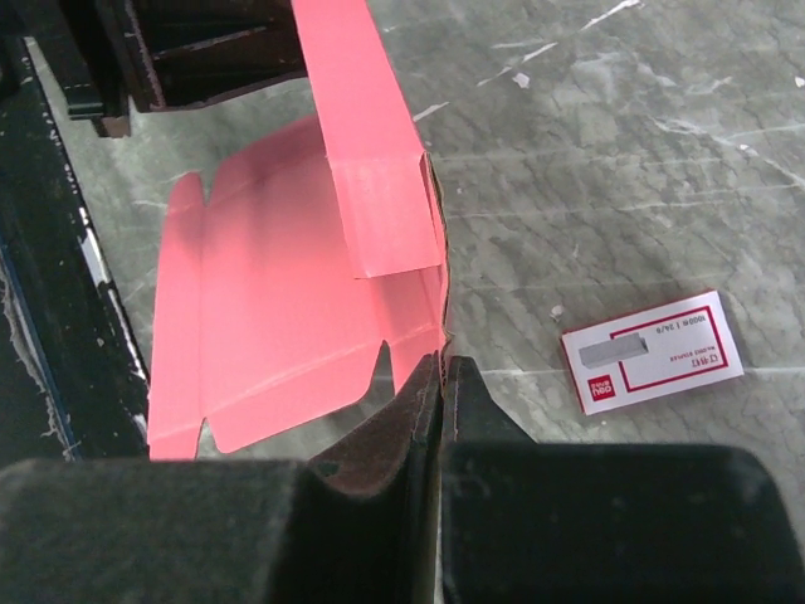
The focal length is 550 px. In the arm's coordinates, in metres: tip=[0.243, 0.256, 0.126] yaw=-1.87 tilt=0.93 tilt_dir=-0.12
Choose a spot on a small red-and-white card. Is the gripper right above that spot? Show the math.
Small red-and-white card: pixel (655, 352)
Spot straight below the gripper: (515, 347)
Gap right in the picture ~ 0.063 m
Gap up in the picture ~ -0.001 m
Picture right, in the arm's axes = (cos(yaw), sin(yaw)) = (cos(-1.87), sin(-1.87)) = (-0.295, -0.956)
Picture up, in the arm's axes = (-sin(yaw), cos(yaw)) = (0.956, -0.295)
Move = gap right * picture right + gap up * picture up = 0.063 * (-0.295, -0.956) + (-0.001) * (0.956, -0.295) = (-0.020, -0.060) m
New position = tip + move = (0.243, 0.256) + (-0.020, -0.060) = (0.223, 0.196) m
Distance to move = sqrt((-0.020)**2 + (-0.060)**2) = 0.063 m
Lined up (within 0.02 m)? 0.063 >= 0.02, so no
